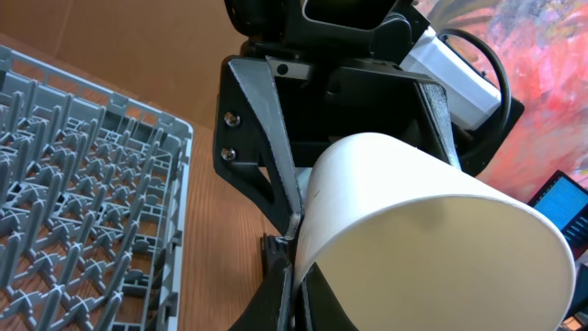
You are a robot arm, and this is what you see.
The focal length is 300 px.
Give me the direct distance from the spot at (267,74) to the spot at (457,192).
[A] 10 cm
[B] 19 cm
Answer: A
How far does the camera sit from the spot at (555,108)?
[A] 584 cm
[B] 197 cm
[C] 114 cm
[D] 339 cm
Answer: C
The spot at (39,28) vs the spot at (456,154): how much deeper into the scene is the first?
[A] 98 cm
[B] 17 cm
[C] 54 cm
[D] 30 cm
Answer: C
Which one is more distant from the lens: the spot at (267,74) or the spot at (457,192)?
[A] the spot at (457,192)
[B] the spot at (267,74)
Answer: B
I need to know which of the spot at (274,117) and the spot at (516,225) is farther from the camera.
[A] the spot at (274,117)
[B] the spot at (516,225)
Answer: A
